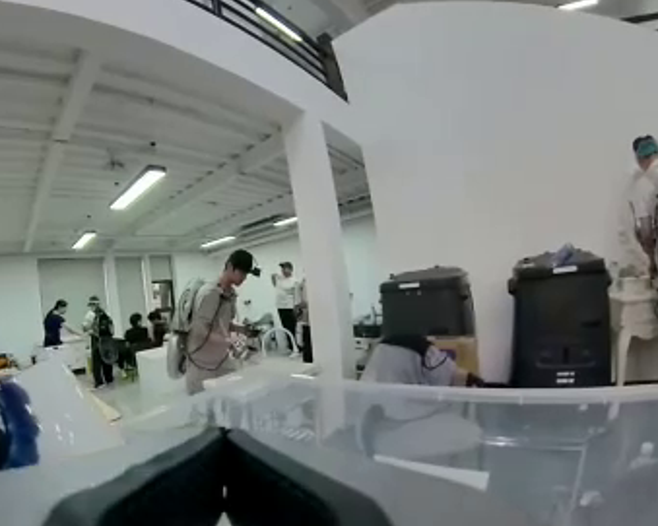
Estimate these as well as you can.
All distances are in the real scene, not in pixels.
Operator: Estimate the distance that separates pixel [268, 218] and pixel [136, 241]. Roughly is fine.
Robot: 2.3 m.
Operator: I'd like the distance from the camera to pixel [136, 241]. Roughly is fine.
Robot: 4.1 m.
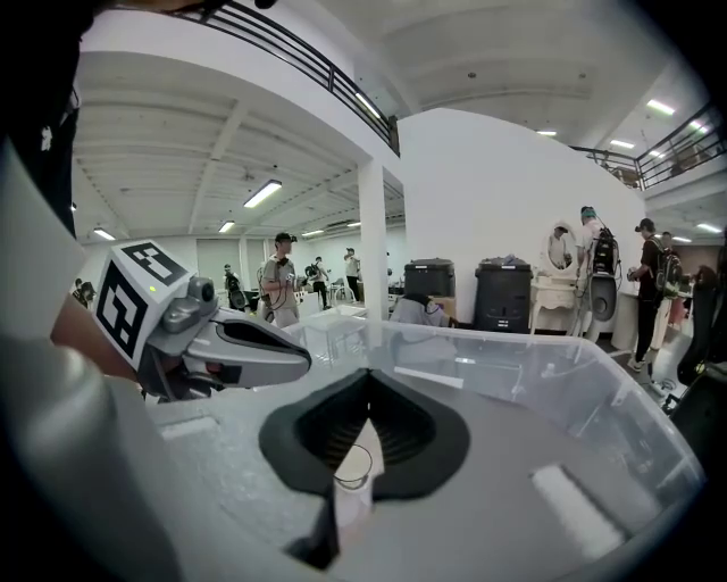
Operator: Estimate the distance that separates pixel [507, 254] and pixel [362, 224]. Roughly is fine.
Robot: 1.9 m.
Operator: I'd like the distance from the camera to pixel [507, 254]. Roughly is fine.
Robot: 1.9 m.
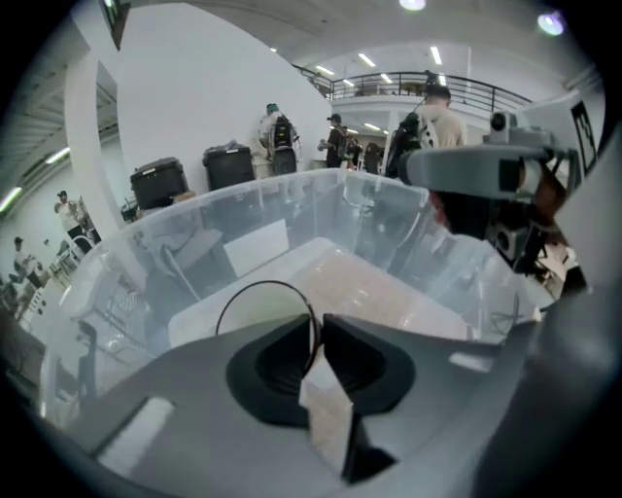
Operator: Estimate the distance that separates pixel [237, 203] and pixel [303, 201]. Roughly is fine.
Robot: 0.2 m.
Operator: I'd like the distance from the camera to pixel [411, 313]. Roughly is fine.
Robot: 0.3 m.
